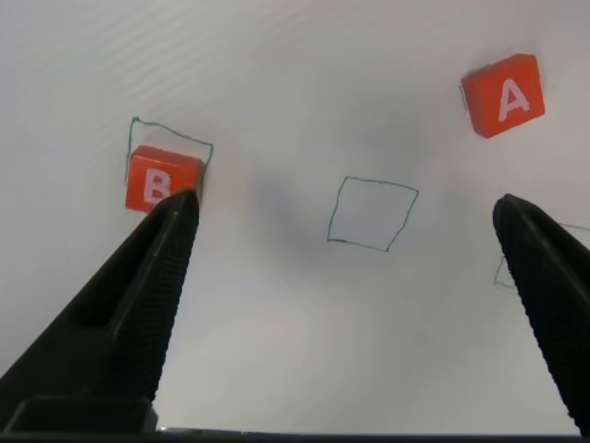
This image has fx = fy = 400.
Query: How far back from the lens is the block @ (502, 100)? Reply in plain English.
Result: The block @ (502, 100) sits about 18.0 centimetres away.
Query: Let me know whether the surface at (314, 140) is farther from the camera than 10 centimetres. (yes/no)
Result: yes
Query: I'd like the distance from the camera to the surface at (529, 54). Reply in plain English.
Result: Close to 17.7 centimetres.
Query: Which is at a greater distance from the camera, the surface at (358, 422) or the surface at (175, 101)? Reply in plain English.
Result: The surface at (358, 422) lies farther out.
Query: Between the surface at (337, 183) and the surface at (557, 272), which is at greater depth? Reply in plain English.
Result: The surface at (337, 183) lies farther out.
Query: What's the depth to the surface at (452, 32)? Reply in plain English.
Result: It's roughly 18.2 centimetres from the lens.
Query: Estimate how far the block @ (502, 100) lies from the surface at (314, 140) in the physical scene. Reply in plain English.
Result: Best guess: 9.1 centimetres.
